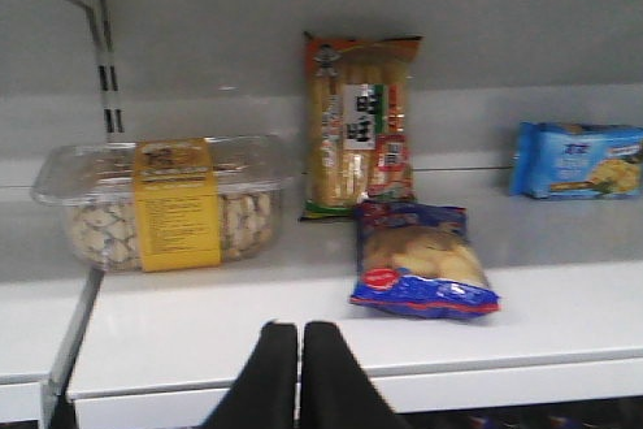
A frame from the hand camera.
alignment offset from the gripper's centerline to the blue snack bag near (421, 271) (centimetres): right by 11, then down by 17
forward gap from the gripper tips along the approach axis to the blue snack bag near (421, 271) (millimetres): 381
